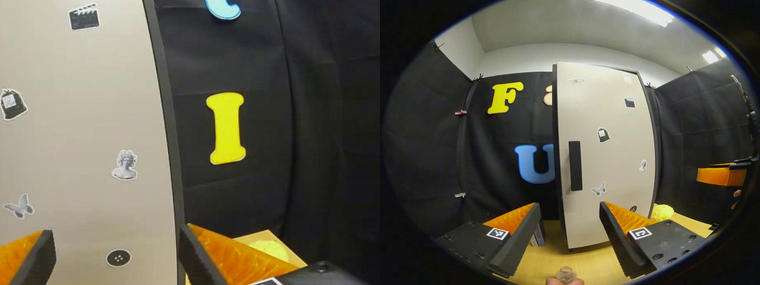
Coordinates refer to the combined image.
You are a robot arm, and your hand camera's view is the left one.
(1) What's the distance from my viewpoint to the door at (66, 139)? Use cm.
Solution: 29.6 cm.
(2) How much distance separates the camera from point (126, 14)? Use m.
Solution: 0.297 m.
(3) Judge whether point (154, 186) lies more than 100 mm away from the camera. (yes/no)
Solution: Yes.
